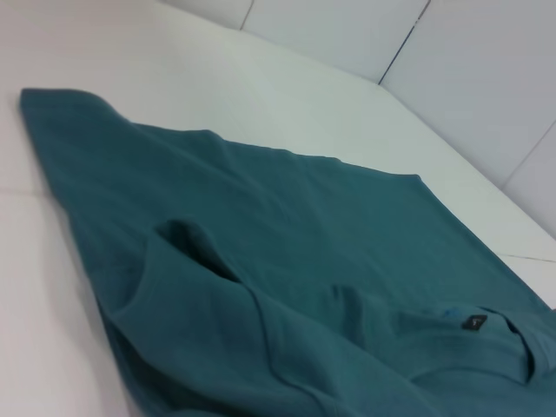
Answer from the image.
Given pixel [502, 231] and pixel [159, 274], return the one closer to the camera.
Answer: pixel [159, 274]
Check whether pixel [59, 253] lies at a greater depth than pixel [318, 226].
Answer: no
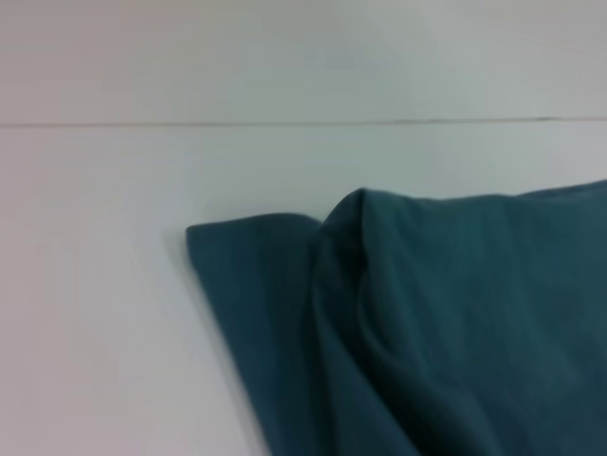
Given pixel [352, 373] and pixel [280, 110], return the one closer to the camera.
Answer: pixel [352, 373]
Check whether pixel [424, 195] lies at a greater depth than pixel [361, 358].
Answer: yes
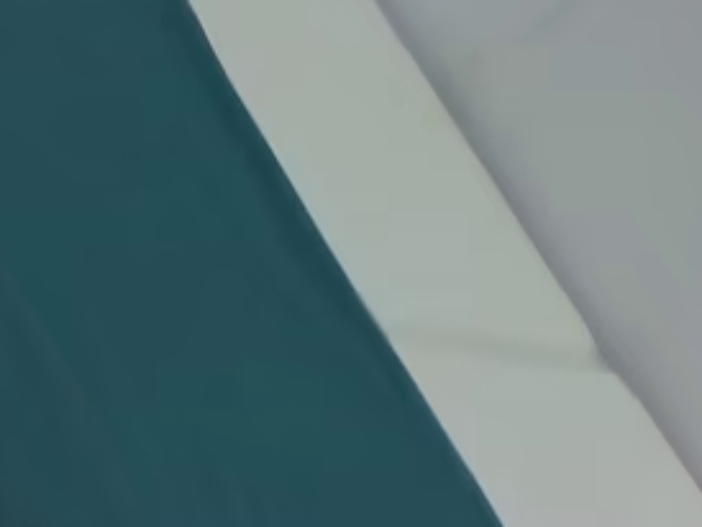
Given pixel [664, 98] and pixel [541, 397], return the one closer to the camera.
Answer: pixel [541, 397]
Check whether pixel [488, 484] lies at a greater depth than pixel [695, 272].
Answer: no
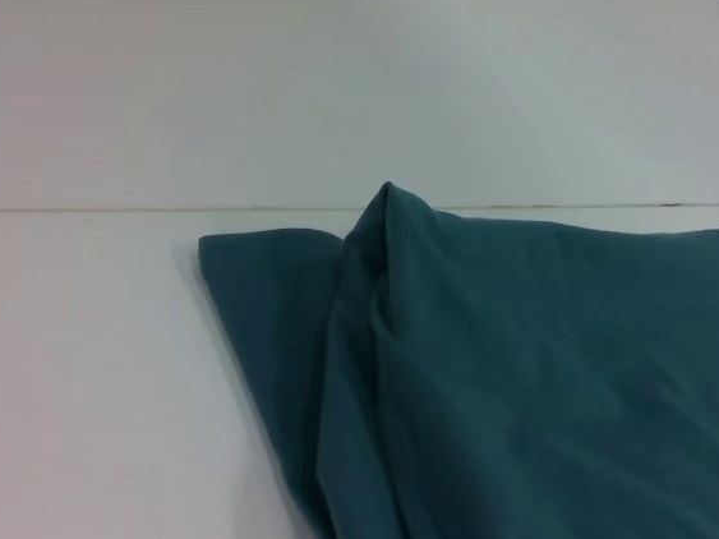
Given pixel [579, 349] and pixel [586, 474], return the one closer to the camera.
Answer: pixel [586, 474]
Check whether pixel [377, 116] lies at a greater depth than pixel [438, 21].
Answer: no
